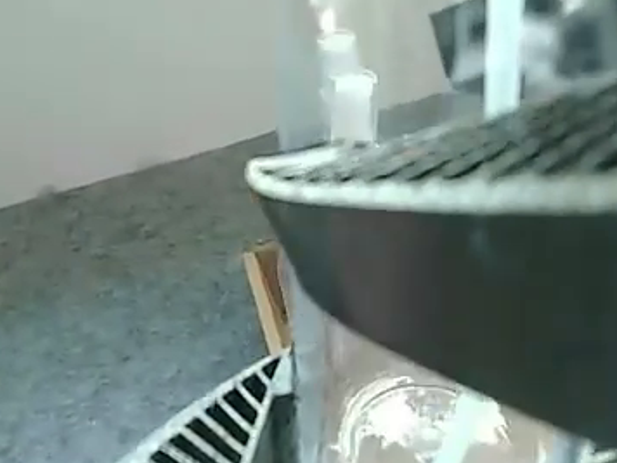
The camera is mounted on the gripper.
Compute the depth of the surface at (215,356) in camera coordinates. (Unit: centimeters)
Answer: 34.1 cm.
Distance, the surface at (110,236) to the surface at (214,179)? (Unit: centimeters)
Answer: 6.8 cm.
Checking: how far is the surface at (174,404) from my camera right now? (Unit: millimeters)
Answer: 323 mm.
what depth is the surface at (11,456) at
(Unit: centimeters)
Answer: 31.4 cm.
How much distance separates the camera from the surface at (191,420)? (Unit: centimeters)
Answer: 11.4 cm.
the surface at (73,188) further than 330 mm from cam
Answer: Yes.
